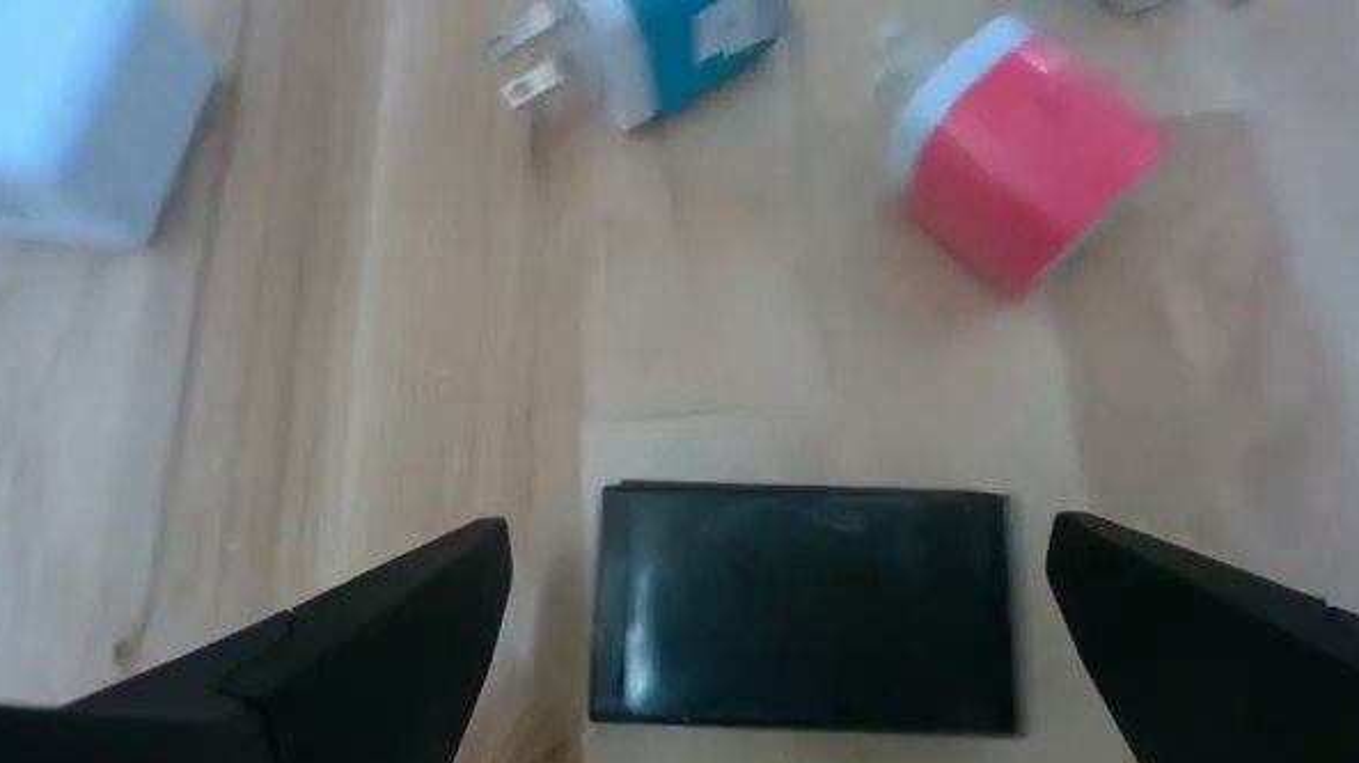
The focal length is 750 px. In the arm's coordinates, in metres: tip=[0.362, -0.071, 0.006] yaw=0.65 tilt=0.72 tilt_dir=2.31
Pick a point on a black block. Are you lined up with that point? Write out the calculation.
Black block: pixel (803, 606)
Going straight down, the gripper lands at: (791, 548)
Offset right in the picture ≈ 0.002 m
Offset up in the picture ≈ -0.009 m
Picture right, in the arm's axes = (cos(yaw), sin(yaw)) = (cos(0.65), sin(0.65)) = (0.796, 0.605)
Picture up, in the arm's axes = (-sin(yaw), cos(yaw)) = (-0.605, 0.796)
Move = offset right × picture right + offset up × picture up = 0.002 × (0.796, 0.605) + (-0.009) × (-0.605, 0.796) = (0.007, -0.006) m
New position = tip + move = (0.362, -0.071) + (0.007, -0.006) = (0.369, -0.077) m
Distance to move = √(0.007² + (-0.006)²) = 0.009 m
Lined up (within 0.02 m)? 0.009 < 0.02, so yes
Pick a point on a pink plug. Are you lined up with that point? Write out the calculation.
Pink plug: pixel (1027, 147)
Going straight down, the gripper lands at: (791, 548)
Offset right in the picture ≈ 0.039 m
Offset up in the picture ≈ 0.060 m
Picture right, in the arm's axes = (cos(yaw), sin(yaw)) = (cos(0.65), sin(0.65)) = (0.796, 0.605)
Picture up, in the arm's axes = (-sin(yaw), cos(yaw)) = (-0.605, 0.796)
Move = offset right × picture right + offset up × picture up = 0.039 × (0.796, 0.605) + 0.060 × (-0.605, 0.796) = (-0.005, 0.071) m
New position = tip + move = (0.362, -0.071) + (-0.005, 0.071) = (0.357, 0.000) m
Distance to move = √((-0.005)² + 0.071²) = 0.071 m
Lined up (within 0.02 m)? 0.071 ≥ 0.02, so no
